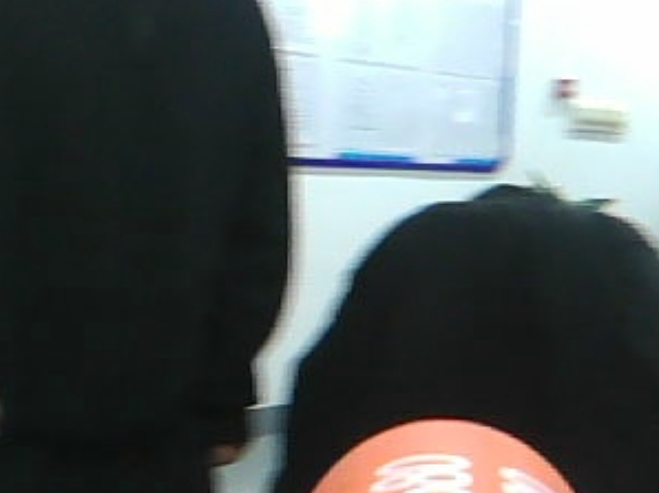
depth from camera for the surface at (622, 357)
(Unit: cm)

94.7 cm

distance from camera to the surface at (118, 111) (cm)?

114.3 cm

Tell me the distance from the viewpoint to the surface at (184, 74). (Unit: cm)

119.2 cm

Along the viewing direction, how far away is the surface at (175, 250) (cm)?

119.5 cm

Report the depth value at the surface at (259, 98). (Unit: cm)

130.1 cm

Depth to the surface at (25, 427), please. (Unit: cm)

113.2 cm

